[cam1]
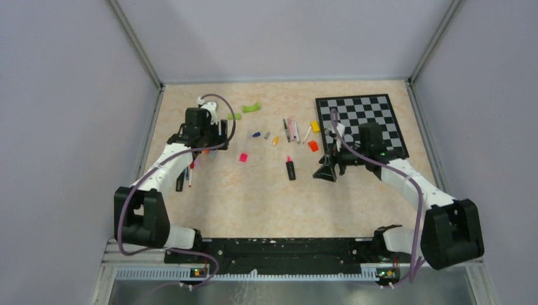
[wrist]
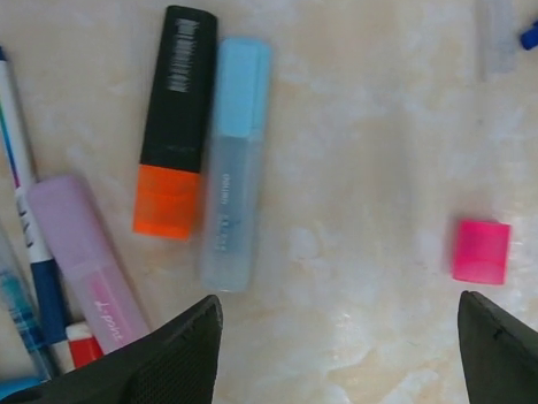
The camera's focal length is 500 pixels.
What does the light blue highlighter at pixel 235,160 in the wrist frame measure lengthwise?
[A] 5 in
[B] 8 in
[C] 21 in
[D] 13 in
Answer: A
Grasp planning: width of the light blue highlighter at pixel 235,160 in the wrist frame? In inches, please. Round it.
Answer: 1 in.
